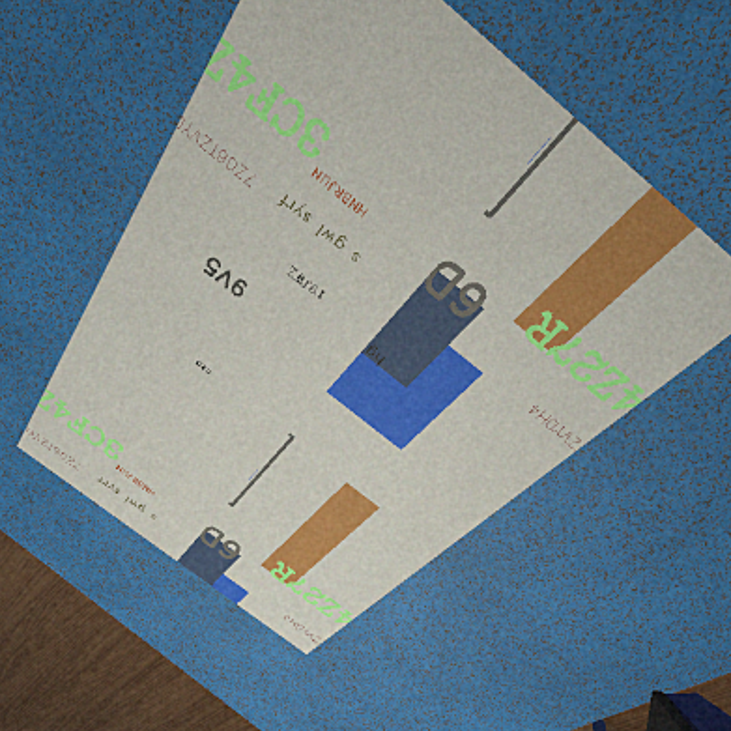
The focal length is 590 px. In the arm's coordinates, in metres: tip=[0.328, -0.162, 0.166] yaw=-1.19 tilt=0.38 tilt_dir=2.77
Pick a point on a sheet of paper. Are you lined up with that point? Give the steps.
Sheet of paper: pixel (367, 300)
Going straight down, the gripper lands at: (434, 290)
Gap right in the picture ~ -0.027 m
Gap up in the picture ~ -0.006 m
Picture right, in the arm's axes = (cos(yaw), sin(yaw)) = (cos(-1.19), sin(-1.19)) = (0.372, -0.928)
Picture up, in the arm's axes = (-sin(yaw), cos(yaw)) = (0.928, 0.372)
Move = gap right * picture right + gap up * picture up = -0.027 * (0.372, -0.928) + (-0.006) * (0.928, 0.372) = (-0.016, 0.023) m
Goal = tip + move = (0.328, -0.162) + (-0.016, 0.023) = (0.312, -0.139) m
Length of the move = sqrt((-0.016)**2 + 0.023**2) = 0.028 m
Lined up (within 0.02 m)? 0.028 >= 0.02, so no
